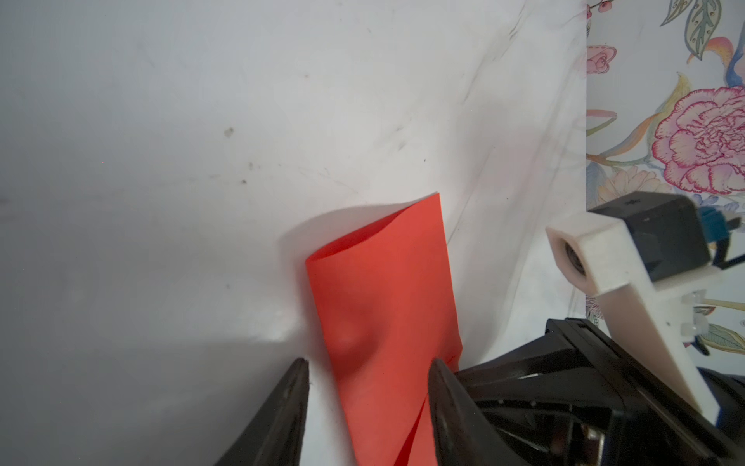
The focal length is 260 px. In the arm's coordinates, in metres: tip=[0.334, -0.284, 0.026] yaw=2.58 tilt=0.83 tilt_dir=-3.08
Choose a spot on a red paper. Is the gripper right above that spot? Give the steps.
Red paper: pixel (378, 275)
Where the gripper would land: (344, 363)
Gap right in the image ≈ 0.018 m
Gap up in the image ≈ 0.030 m
Image right, in the arm's axes = (cos(yaw), sin(yaw)) = (cos(2.58), sin(2.58)) = (-0.846, 0.533)
Image up, in the arm's axes = (-sin(yaw), cos(yaw)) = (-0.533, -0.846)
Move = gap right × image right + gap up × image up = 0.018 × (-0.846, 0.533) + 0.030 × (-0.533, -0.846) = (-0.031, -0.016) m
Goal = tip + move = (0.334, -0.284) + (-0.031, -0.016) = (0.303, -0.300) m
Length of the move = √((-0.031)² + (-0.016)²) = 0.035 m
Lined up (within 0.02 m)? 0.035 ≥ 0.02, so no
